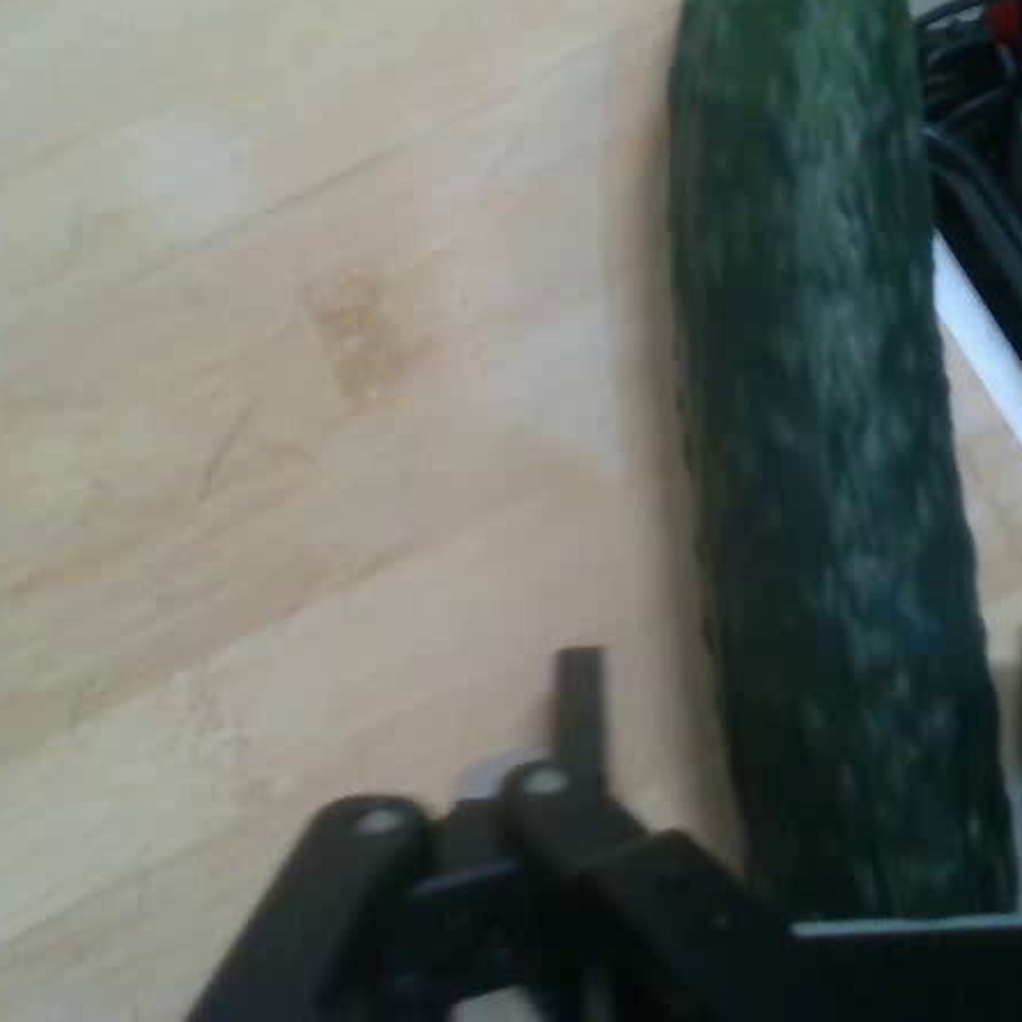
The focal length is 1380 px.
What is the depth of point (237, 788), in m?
0.211
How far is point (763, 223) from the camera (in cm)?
19.4
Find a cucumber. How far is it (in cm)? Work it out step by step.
Location: (844, 625)
Endpoints: (688, 436), (948, 403)
Apparent span = sqrt((948 - 688)^2 + (436 - 403)^2) = 262 px
Physical span: about 3.6 cm
Depth = focal length * physical span / apparent span = 1380 * 3.6 / 262 = 19.0 cm
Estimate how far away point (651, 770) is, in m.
0.210
